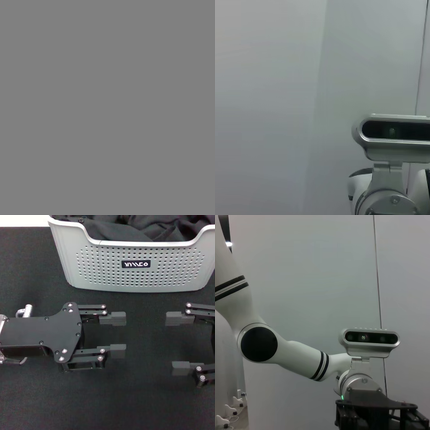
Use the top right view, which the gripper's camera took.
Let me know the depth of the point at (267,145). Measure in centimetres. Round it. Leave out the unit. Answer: 85
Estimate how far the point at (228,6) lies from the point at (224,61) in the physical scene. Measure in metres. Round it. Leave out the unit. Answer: 0.11
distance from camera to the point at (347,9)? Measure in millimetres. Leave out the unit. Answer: 1517
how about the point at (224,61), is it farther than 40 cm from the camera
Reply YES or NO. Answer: YES.
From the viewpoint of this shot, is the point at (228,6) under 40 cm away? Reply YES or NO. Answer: NO.
